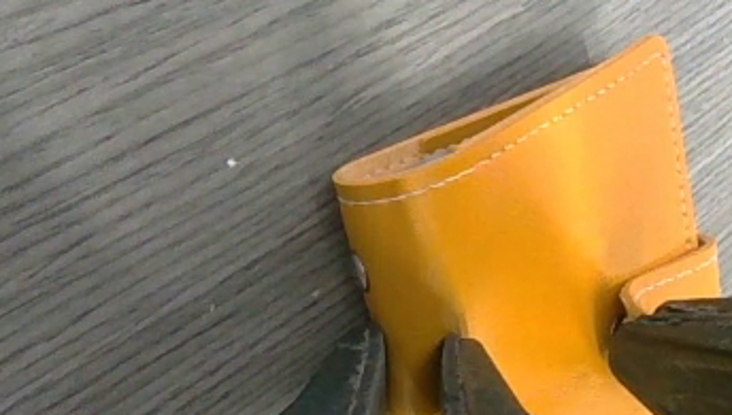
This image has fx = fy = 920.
Which is nearer to the camera, would you say: pixel column 669, row 94 or the small metal stud located at column 360, row 273?
The nearer one is the small metal stud located at column 360, row 273.

Need the farther of pixel column 675, row 158 and pixel column 445, row 311 from the camera.
Pixel column 675, row 158, I'd say.

Give the depth of pixel column 192, row 73 relative to the camera.
Close to 13 cm.

camera to pixel column 103, row 394 distance pls
About 12 cm.

